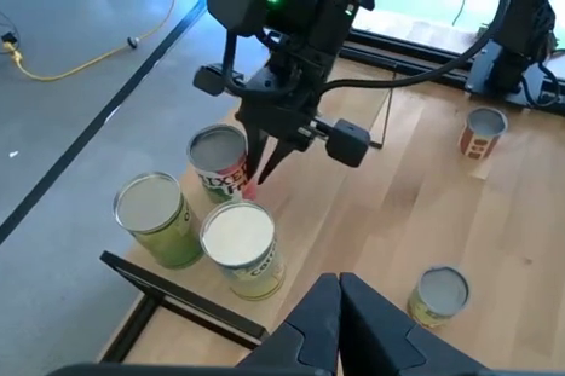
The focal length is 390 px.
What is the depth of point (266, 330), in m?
0.389
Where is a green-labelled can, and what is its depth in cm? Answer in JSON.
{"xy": [154, 215], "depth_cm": 37.1}
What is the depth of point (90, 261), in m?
1.534
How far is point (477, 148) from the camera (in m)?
0.649
